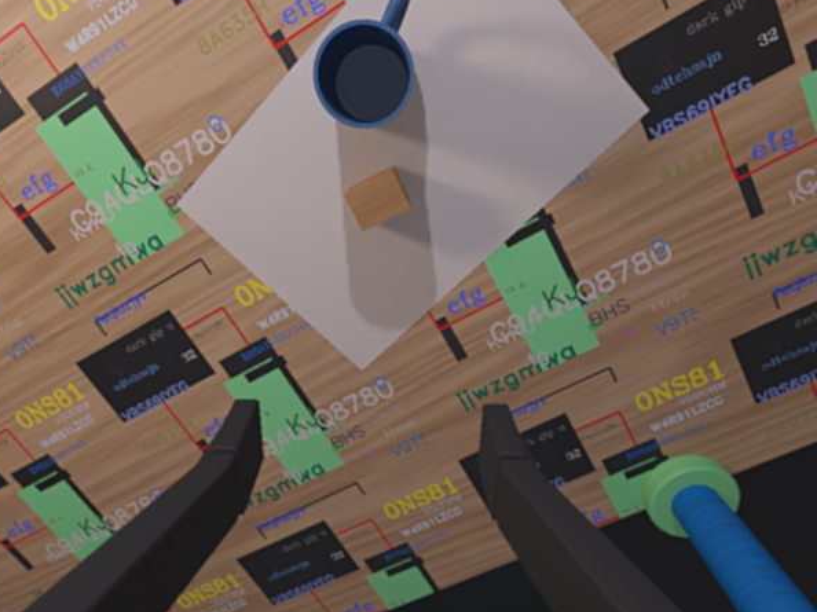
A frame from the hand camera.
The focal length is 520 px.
Q: in the gripper's frame, how should the end effector translate to align with the mug? In centimeters, please. Roughly is fine. Number only. Use signs: + is right and down.
-2, -11
how much left or right till im lined up with the point at (197, 32)
In centimeters, please. Roughly is fine. Number only. Count right as positive.
-16
What's the approach distance from the fingertips to the mug? In centimeters, please. Roughly is fine. Number only.
35
How far forward along the gripper's pointing direction does the point at (246, 103) sit relative to the gripper's fingertips? In centimeters, please. Roughly is fine. Number only.
35
need to line up on the point at (453, 41), how much each way
In centimeters, please. Roughly is fine. Number only. Use signs: + is right and down.
+6, -13
Along the approach vector, what's the offset from the TCP to the block? In centimeters, please. Roughly is fine. Number only.
30
What's the horizontal offset of the point at (246, 103) from the tool tip in this view? In centimeters, please. Roughly is fine. Number only. Use signs: + is right.
-12
